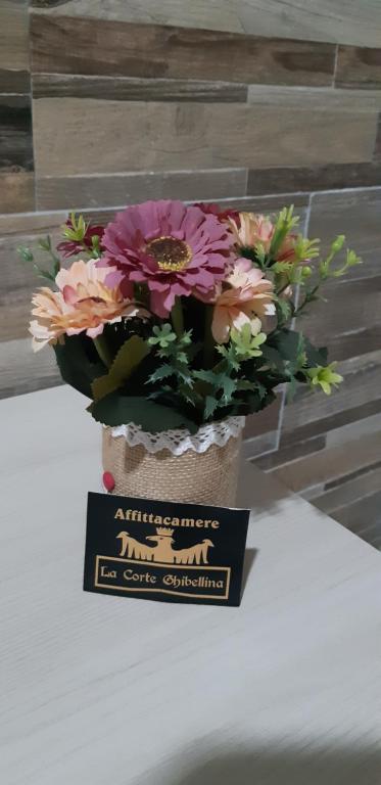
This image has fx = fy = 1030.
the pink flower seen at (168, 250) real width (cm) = 6.4
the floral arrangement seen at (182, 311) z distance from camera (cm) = 56.9
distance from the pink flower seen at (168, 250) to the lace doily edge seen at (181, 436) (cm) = 10.9
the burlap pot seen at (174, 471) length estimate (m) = 0.078
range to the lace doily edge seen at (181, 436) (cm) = 57.6
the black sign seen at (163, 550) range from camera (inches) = 23.3
